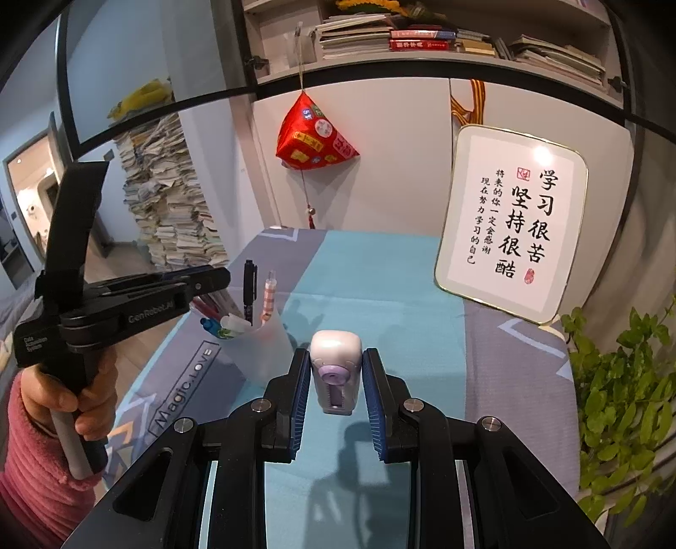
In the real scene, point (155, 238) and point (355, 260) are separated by 142cm, point to point.
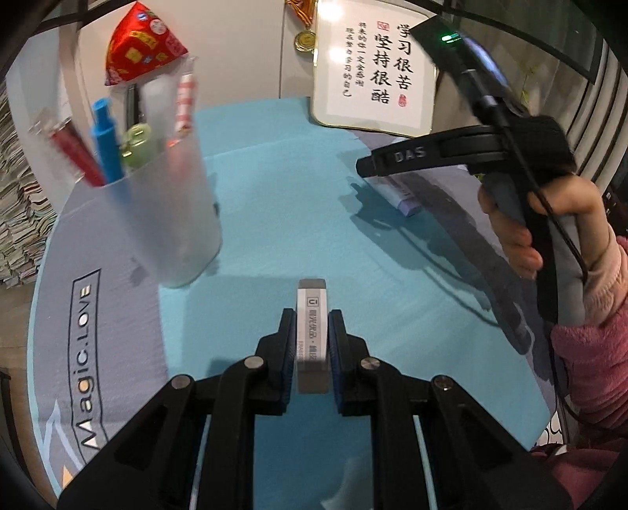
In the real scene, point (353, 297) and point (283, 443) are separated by 10cm, point to point.
